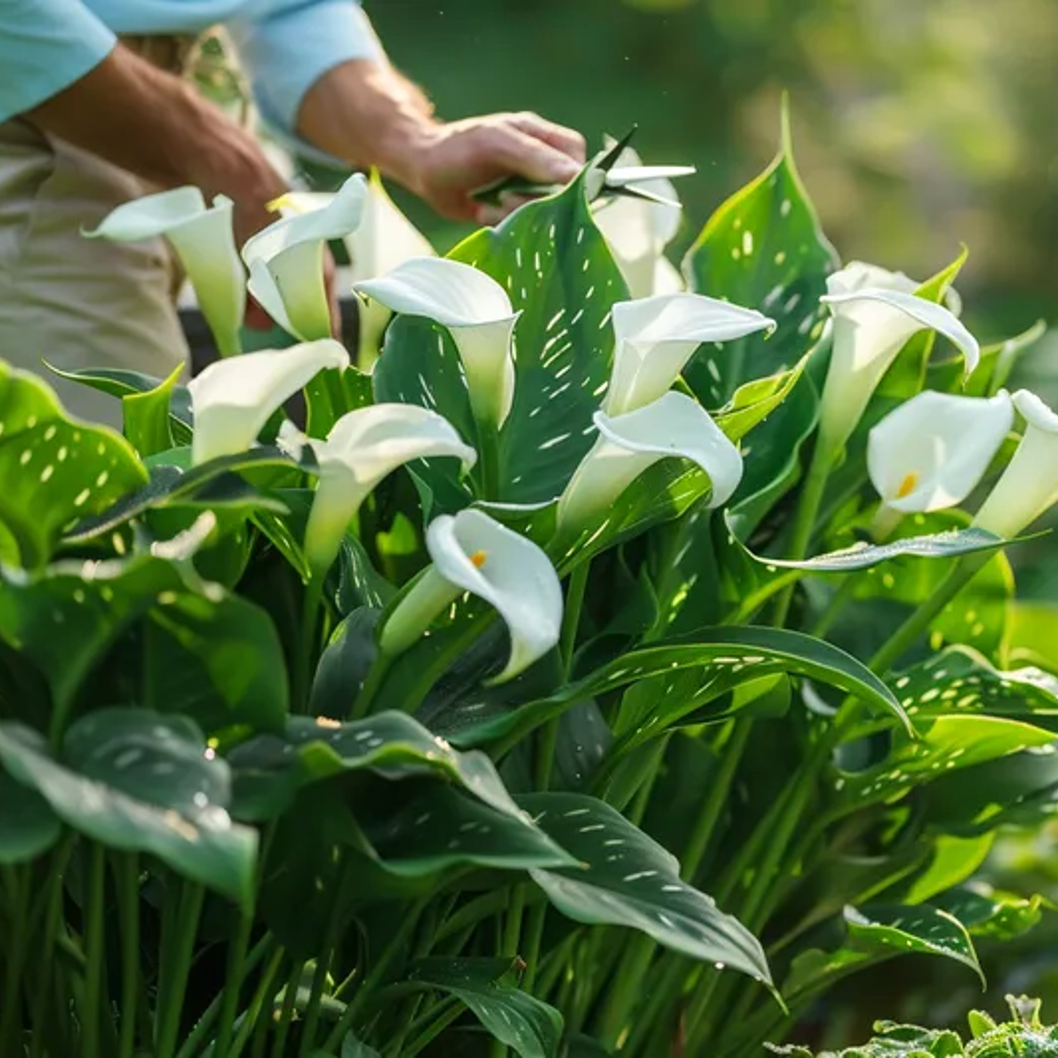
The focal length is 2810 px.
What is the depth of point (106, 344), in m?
2.043
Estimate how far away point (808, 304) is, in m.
1.844
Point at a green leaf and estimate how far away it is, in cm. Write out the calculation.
Pixel: (683, 689)
Opposite edges: (429, 721), (870, 669)
Apparent size = √((870 - 429)² + (721 - 669)²) = 444 px
Actual size ≈ 23.9 cm
Depth = focal length × actual size / apparent size = 2810 × 23.9 / 444 = 151.3 cm
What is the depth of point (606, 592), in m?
1.690
